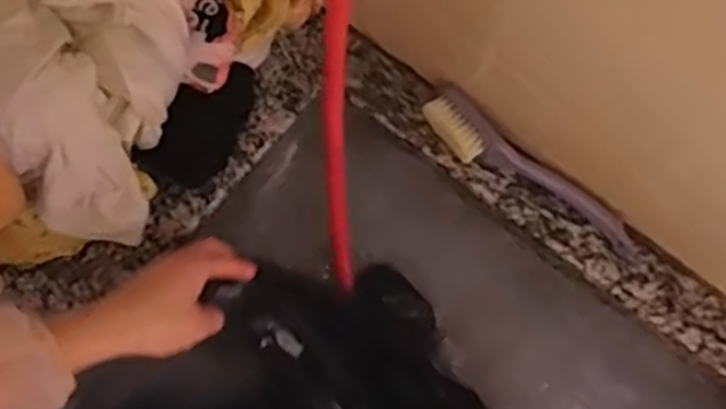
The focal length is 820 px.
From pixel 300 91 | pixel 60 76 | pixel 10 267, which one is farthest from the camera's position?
pixel 300 91

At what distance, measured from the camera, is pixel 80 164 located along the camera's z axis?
0.615 m

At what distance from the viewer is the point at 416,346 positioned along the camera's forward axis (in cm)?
82.2

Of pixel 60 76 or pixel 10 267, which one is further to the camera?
pixel 10 267

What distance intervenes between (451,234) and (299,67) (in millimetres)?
235

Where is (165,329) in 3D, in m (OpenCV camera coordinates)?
(-0.138, 0.087, 0.562)

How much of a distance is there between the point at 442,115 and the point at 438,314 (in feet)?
0.719

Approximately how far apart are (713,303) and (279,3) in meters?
0.463

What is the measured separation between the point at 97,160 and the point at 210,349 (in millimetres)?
234

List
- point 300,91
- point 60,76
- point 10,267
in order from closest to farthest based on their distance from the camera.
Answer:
point 60,76 → point 10,267 → point 300,91

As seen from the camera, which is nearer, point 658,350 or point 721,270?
point 721,270

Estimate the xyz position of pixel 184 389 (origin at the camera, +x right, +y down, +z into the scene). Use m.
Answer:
(-0.171, 0.176, 0.766)

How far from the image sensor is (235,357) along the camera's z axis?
769 millimetres

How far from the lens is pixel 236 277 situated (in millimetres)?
669

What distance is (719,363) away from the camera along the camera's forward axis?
72.5cm

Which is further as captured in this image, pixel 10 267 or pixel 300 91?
pixel 300 91

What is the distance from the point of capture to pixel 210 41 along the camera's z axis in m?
0.652

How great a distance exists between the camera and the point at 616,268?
2.440 ft

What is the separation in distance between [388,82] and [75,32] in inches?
11.29

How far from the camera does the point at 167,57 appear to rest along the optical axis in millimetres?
624

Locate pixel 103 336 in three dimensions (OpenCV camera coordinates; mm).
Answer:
(-174, 88, 535)

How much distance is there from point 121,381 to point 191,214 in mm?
175

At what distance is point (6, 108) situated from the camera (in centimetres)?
57.6
